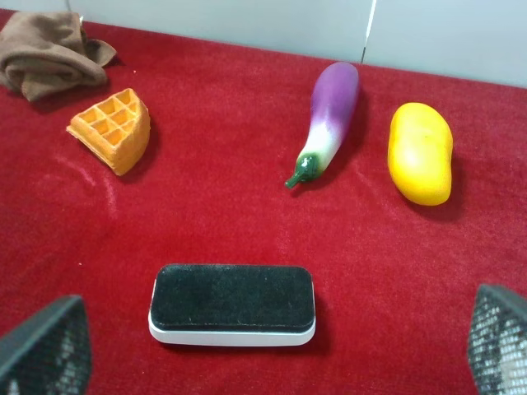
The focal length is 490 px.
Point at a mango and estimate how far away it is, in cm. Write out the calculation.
Position in the image: (422, 141)
Edge pixels: (388, 154), (451, 154)
Apparent span = 451 - 388 = 63 px
Actual span ≈ 5.8 cm
Distance from the camera = focal length * actual span / apparent span = 490 * 5.8 / 63 = 45.1 cm
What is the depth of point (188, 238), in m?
0.45
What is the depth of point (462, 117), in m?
0.58
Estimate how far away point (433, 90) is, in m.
0.61
